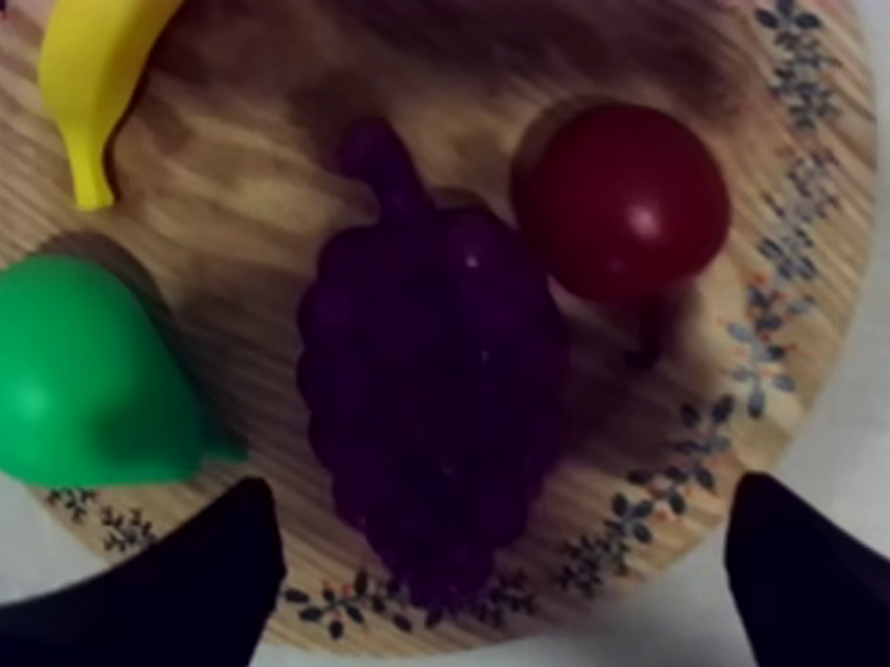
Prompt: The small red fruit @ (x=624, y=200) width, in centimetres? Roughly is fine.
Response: 4 centimetres

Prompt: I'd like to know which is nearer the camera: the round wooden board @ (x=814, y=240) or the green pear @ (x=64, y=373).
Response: the green pear

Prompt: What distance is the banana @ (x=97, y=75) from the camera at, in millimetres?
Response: 149 millimetres

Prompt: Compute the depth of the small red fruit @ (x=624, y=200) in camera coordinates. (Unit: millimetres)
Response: 144 millimetres

